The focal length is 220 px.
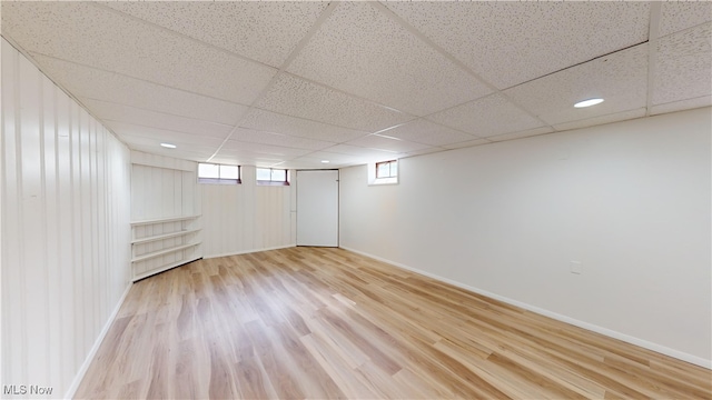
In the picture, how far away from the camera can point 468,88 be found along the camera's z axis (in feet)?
5.06

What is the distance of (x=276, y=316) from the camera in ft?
8.68

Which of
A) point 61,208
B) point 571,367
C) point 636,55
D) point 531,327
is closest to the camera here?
point 636,55

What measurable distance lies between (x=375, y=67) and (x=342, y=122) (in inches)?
39.2

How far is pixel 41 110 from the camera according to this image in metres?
1.28

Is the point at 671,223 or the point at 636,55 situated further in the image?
the point at 671,223

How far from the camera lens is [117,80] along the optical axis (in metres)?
1.40

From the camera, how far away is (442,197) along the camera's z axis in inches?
148

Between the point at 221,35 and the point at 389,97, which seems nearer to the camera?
the point at 221,35

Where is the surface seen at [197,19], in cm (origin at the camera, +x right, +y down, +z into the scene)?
(-65, -74, 92)

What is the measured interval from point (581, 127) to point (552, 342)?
2.24 m

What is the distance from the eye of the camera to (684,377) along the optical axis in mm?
1747

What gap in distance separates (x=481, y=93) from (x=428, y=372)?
2.20m

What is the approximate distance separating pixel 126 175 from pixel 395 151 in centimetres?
410

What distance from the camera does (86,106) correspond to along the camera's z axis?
1798mm

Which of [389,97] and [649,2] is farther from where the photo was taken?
[389,97]

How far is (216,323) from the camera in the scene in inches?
97.0

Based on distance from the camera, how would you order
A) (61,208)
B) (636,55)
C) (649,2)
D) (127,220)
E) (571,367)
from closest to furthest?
(649,2), (636,55), (61,208), (571,367), (127,220)

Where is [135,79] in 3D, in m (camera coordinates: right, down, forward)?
(-1.37, -0.75, 1.38)

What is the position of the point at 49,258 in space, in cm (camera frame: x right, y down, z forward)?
(-182, 35, 133)

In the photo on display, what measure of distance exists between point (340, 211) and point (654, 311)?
201 inches

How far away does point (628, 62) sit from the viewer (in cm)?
123

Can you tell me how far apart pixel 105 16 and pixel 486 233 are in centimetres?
392
